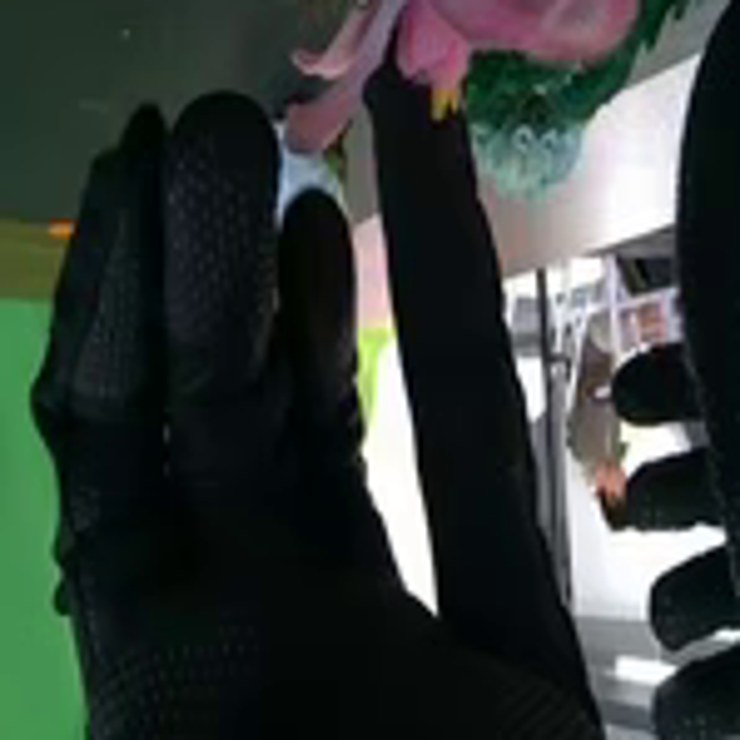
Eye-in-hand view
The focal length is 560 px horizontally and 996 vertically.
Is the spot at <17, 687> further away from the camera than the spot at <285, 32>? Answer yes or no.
Yes
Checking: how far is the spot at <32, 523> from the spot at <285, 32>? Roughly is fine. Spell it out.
One hundred twenty-two centimetres
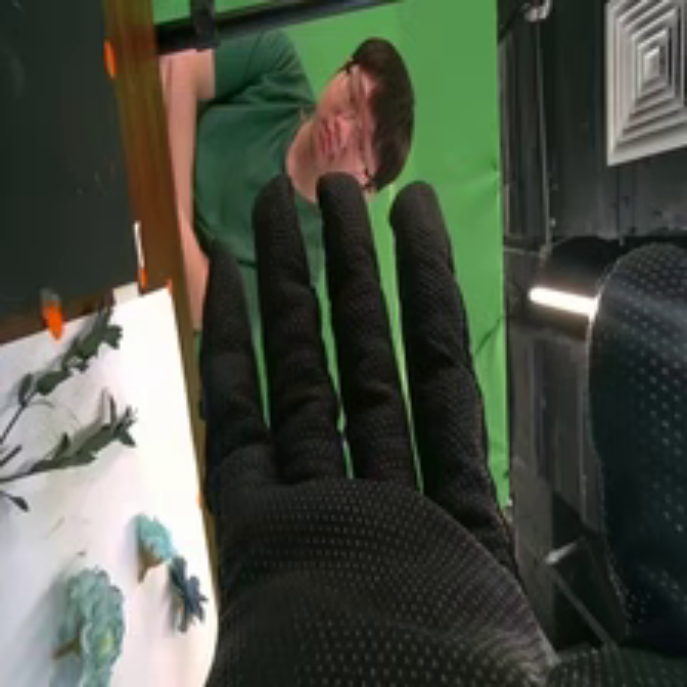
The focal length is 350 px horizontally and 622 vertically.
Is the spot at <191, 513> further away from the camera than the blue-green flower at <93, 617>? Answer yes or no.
Yes
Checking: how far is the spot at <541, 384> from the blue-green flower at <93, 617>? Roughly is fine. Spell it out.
Three hundred forty-one centimetres
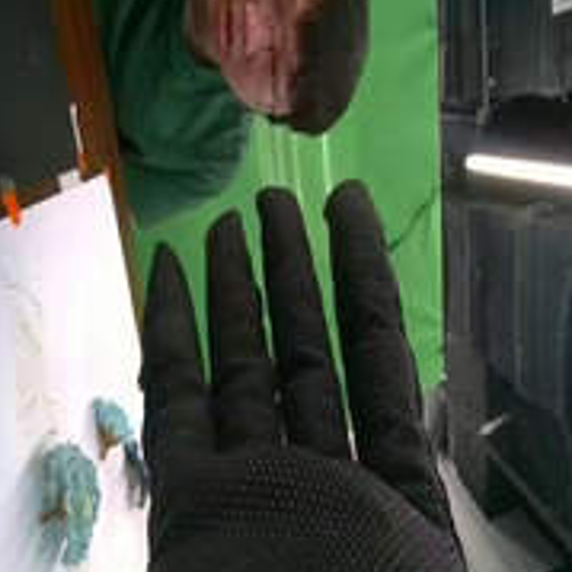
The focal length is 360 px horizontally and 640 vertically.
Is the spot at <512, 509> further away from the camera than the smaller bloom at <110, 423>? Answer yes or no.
Yes
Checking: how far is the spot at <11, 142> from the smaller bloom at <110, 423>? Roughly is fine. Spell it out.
Fourteen centimetres
